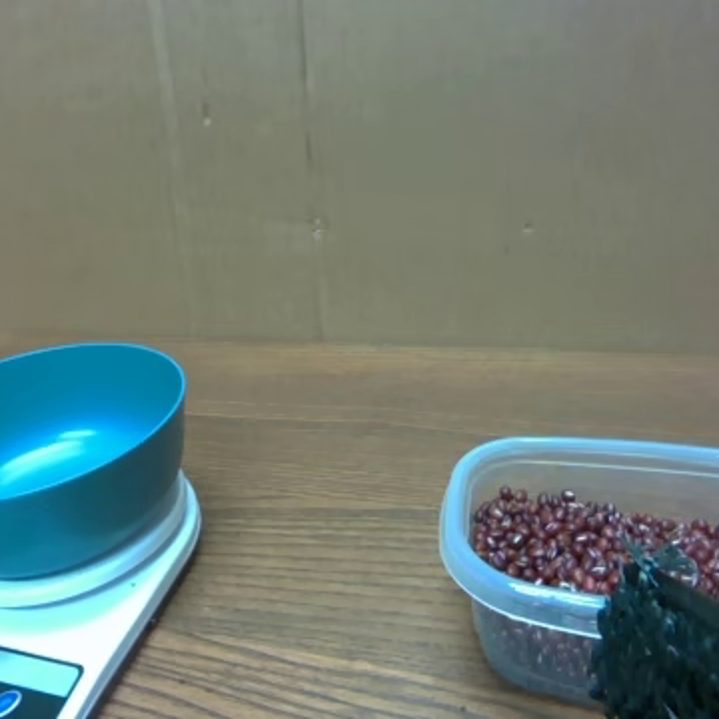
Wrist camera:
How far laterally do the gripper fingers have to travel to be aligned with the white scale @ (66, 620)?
left 11.5 cm
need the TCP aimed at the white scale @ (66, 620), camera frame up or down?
down
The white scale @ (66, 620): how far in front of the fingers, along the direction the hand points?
16.2 cm
